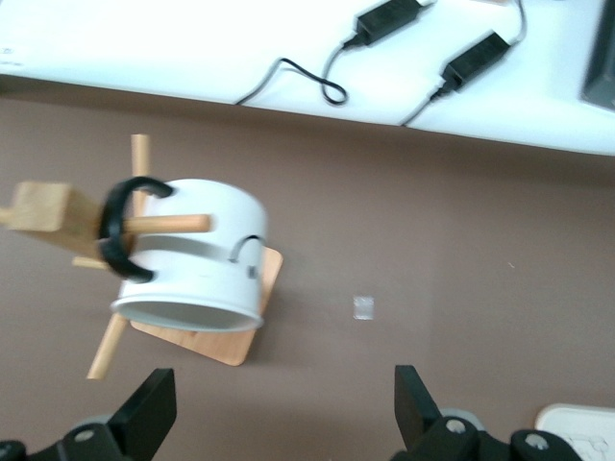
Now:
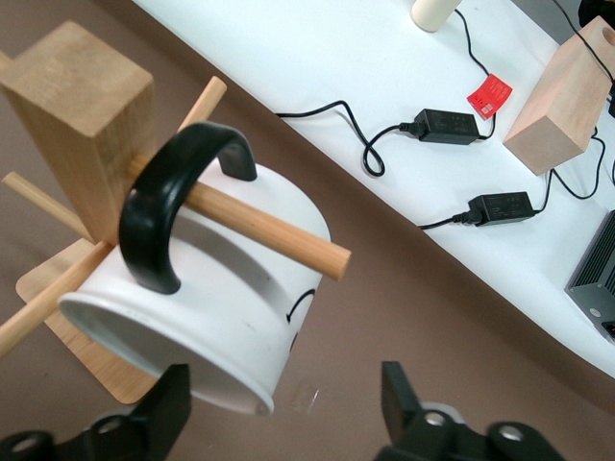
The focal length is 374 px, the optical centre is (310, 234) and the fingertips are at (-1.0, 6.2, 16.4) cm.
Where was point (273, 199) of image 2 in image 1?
[190, 198]
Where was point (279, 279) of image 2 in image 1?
[213, 241]
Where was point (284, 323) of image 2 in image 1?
[230, 264]
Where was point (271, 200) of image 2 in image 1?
[189, 200]
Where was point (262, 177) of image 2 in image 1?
[181, 187]
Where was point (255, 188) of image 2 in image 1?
[178, 197]
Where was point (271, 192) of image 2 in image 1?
[188, 194]
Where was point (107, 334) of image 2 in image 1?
[151, 317]
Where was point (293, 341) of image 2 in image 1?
[250, 271]
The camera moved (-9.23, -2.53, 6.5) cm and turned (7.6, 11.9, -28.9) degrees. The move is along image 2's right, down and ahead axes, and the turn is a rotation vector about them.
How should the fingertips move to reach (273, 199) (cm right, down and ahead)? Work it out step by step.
In image 1: (190, 198)
Lens distortion: small
Corrected for the turn = (190, 198) rotated by (-7.6, -11.9, 28.9) degrees = (126, 167)
Shift in x = 126 - 273 = -147 px
Pixels from centre = 126 - 310 = -184 px
Depth = (focal length * move right - pixels from centre * move ahead) / shift = (374 * (-9.23) - (-184) * 6.5) / (-147) = (-3452.02 - (-1196)) / (-147) = -2256.02 / (-147) = 15.3 cm
Right of the camera = (x - centre x) * depth / focal length = (273 - 310) * 15.3 / 374 = -1.5 cm
Down from the camera = (y - centre y) * depth / focal length = (199 - 234) * 15.3 / 374 = -1.4 cm
Offset = (right, down, depth) - fingertips = (-1.5, -1.4, 15.3) - (-1.0, 6.2, 16.4) = (-0.5, -7.6, -1.1) cm
Is that point where the fingertips would close? no
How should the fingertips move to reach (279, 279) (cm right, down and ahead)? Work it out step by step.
In image 1: (213, 241)
Lens distortion: small
Corrected for the turn = (213, 241) rotated by (-7.6, -11.9, 28.9) degrees = (124, 219)
Shift in x = 124 - 279 = -155 px
Pixels from centre = 124 - 310 = -186 px
Depth = (focal length * move right - pixels from centre * move ahead) / shift = (374 * (-9.23) - (-186) * 6.5) / (-155) = (-3452.02 - (-1209)) / (-155) = -2243.02 / (-155) = 14.5 cm
Right of the camera = (x - centre x) * depth / focal length = (279 - 310) * 14.5 / 374 = -1.2 cm
Down from the camera = (y - centre y) * depth / focal length = (279 - 234) * 14.5 / 374 = 1.7 cm
Offset = (right, down, depth) - fingertips = (-1.2, 1.7, 14.5) - (-1.0, 6.2, 16.4) = (-0.2, -4.5, -1.9) cm
Is that point where the fingertips would close? no
